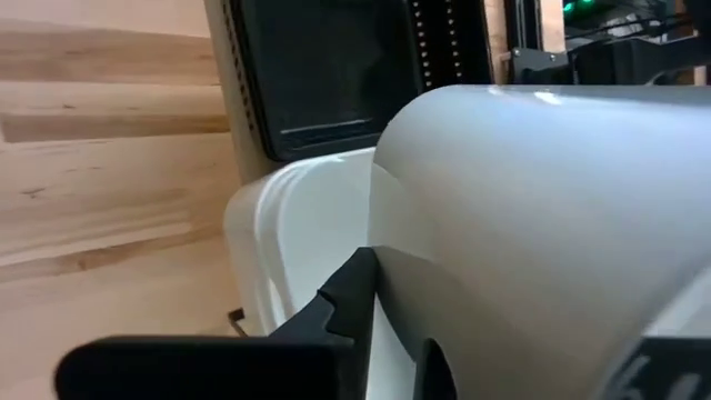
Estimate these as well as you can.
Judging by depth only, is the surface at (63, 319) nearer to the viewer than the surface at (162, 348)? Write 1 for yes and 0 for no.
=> 0
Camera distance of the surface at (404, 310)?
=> ~86 mm
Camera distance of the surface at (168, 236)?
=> ~316 mm
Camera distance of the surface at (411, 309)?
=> ~82 mm
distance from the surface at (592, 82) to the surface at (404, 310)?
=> ~539 mm
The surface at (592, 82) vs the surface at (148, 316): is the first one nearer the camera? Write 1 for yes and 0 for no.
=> 0
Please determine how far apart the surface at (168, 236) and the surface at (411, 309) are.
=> ~295 mm
